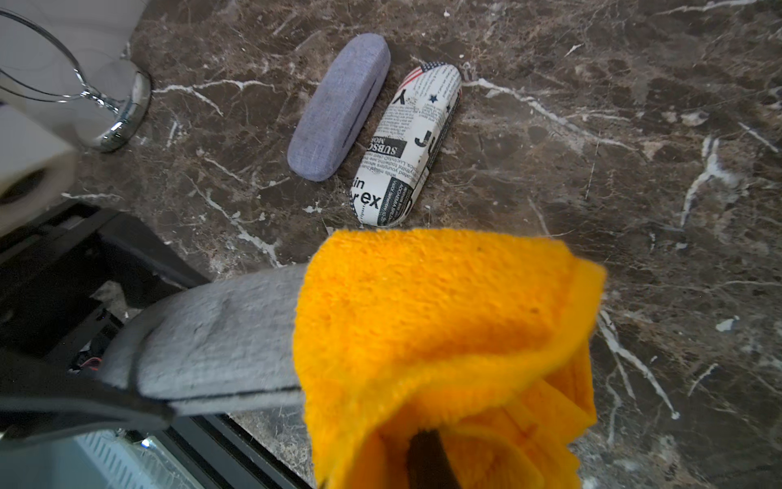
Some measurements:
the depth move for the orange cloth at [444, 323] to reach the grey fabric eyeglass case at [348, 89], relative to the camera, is farther
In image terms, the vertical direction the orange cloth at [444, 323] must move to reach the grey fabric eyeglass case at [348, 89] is up.
